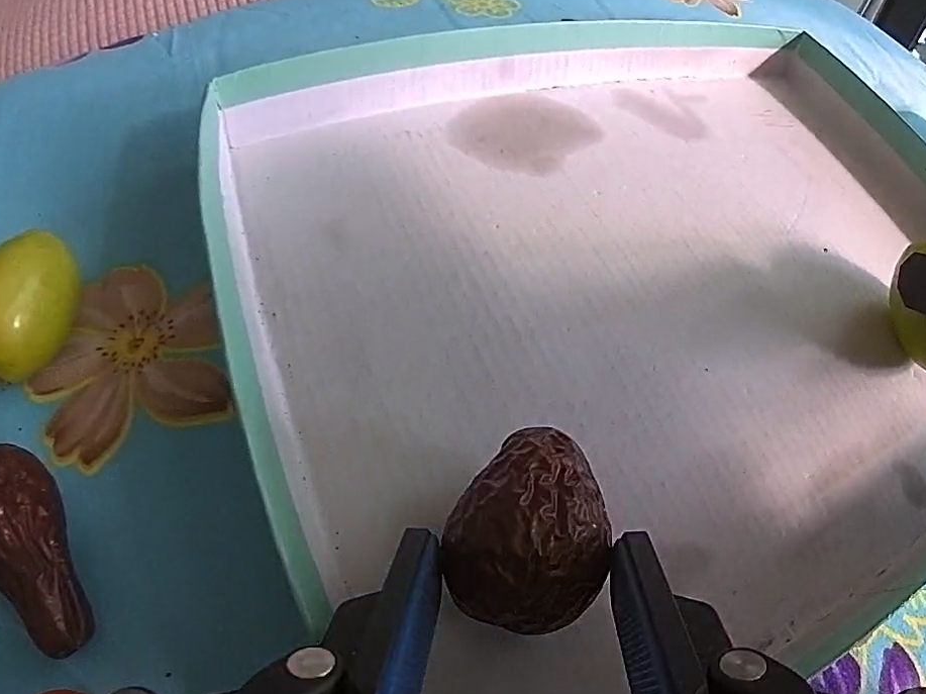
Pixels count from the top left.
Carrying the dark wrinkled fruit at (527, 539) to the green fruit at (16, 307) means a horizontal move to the left in the frame.
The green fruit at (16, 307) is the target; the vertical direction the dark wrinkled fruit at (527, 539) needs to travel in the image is up.
